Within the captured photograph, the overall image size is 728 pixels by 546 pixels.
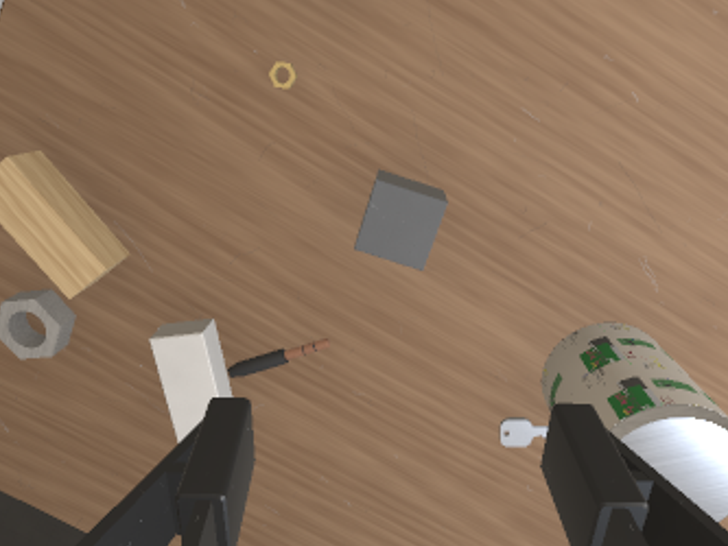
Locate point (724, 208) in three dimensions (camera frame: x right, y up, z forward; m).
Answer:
(0.200, 0.035, 0.361)

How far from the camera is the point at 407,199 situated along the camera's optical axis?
0.330m

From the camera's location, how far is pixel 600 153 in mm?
356

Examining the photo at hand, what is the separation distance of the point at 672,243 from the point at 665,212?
19 mm

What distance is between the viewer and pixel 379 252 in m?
0.338

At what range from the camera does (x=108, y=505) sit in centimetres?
44.4

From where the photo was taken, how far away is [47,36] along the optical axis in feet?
1.161

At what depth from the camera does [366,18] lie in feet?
1.125

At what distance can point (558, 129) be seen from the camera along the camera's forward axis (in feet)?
1.160

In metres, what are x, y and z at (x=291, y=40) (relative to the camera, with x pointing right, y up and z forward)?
(-0.039, 0.124, 0.348)

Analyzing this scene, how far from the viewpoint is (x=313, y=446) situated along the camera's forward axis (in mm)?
420

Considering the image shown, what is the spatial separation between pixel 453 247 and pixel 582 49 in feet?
0.405

